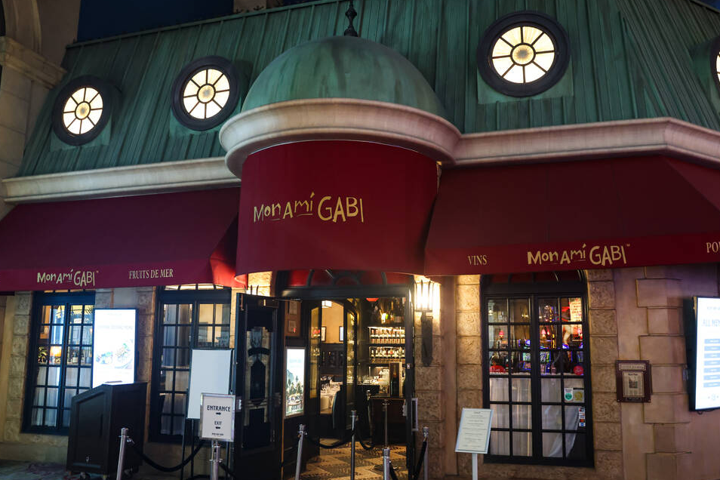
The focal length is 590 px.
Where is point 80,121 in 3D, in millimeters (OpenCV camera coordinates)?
(-5494, -2319, 11781)

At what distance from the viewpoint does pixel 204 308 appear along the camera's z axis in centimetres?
1031

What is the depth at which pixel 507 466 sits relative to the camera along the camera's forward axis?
8233 millimetres

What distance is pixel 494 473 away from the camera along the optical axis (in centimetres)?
824

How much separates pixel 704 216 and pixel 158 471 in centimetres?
909

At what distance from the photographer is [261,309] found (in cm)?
897

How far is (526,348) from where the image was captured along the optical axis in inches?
337

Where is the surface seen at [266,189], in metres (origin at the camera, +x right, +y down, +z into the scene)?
(-1.24, -0.68, 7.88)

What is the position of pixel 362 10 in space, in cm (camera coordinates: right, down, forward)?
(5, -420, 1086)

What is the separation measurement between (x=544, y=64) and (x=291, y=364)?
6238mm

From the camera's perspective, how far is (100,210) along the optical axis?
1084 centimetres

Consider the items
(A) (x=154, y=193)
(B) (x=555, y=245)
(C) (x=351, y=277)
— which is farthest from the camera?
(A) (x=154, y=193)

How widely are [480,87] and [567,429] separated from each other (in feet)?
17.4

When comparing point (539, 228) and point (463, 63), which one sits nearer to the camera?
point (539, 228)

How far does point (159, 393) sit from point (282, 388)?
2.41m

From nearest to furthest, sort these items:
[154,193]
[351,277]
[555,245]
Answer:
1. [555,245]
2. [351,277]
3. [154,193]

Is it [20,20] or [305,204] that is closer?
[305,204]

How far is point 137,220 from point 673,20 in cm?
958

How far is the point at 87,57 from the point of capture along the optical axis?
41.3 feet

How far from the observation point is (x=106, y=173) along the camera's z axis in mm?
10804

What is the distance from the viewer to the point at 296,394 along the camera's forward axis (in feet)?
32.0

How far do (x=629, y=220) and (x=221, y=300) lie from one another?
6566 millimetres

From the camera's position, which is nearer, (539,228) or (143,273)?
(539,228)
